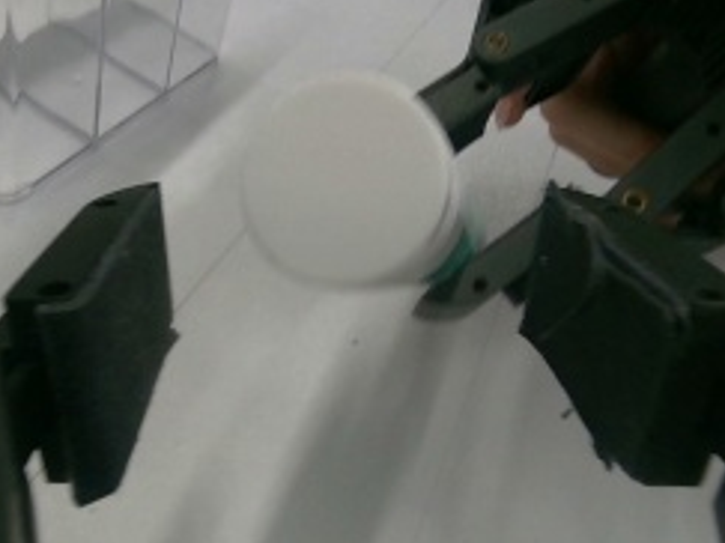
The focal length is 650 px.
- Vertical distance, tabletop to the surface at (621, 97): 88 mm.
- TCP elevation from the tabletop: 86 mm.
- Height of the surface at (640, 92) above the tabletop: 91 mm.
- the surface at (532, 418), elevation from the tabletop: 0 mm.
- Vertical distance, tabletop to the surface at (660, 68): 99 mm.
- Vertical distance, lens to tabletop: 163 mm.
